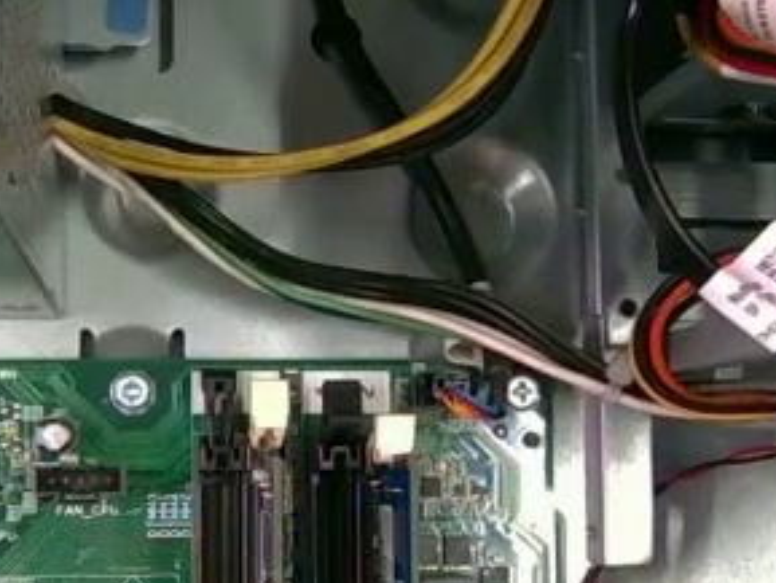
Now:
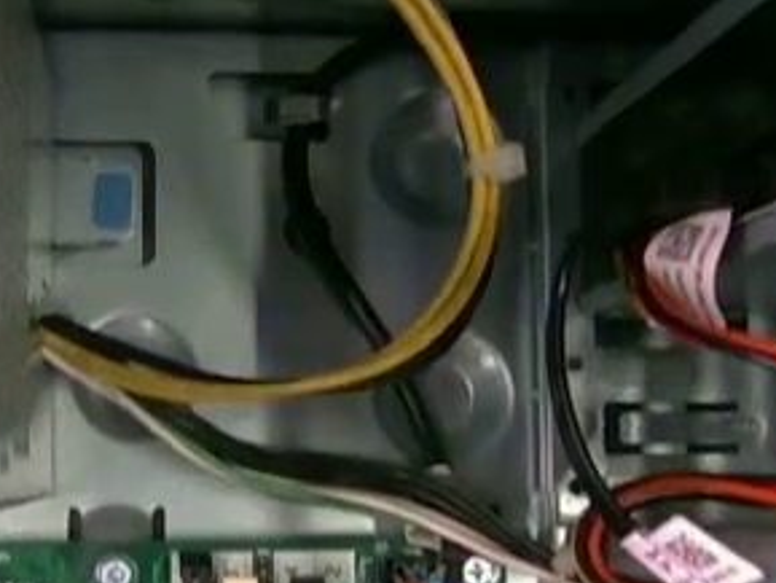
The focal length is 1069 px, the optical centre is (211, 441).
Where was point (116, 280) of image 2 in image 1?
[132, 87]
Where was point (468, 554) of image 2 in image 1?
[513, 369]
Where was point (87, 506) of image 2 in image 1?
[100, 328]
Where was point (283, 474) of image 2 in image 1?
[313, 284]
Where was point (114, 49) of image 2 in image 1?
out of view
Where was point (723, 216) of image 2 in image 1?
out of view
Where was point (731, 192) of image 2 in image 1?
out of view
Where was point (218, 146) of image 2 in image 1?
out of view
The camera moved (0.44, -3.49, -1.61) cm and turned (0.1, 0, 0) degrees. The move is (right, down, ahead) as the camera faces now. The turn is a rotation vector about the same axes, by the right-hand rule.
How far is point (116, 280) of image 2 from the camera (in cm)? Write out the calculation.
In image 1: (132, 87)
Lens distortion: small
Without the rotation = (132, 87) rotated by (-0.1, 0, 0) degrees = (132, 89)
Shift in y = 89 − 280 = -191 px
Pixels from centre = 89 − 441 = -352 px
Depth = (focal length × move down − pixels from centre × move ahead) / shift = (1069 × (-3.49) − (-352) × (-1.61)) / (-191) = (-3730.81 − 566.72) / (-191) = -4297.53 / (-191) = 22.5 cm
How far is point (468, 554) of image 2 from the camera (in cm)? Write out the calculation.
In image 1: (513, 369)
Lens distortion: small
Without the rotation = (513, 369) rotated by (-0.1, 0, 0) degrees = (513, 371)
Shift in y = 371 − 554 = -183 px
Pixels from centre = 371 − 441 = -70 px
Depth = (focal length × move down − pixels from centre × move ahead) / shift = (1069 × (-3.49) − (-70) × (-1.61)) / (-183) = (-3730.81 − 112.7) / (-183) = -3843.51 / (-183) = 21.0 cm
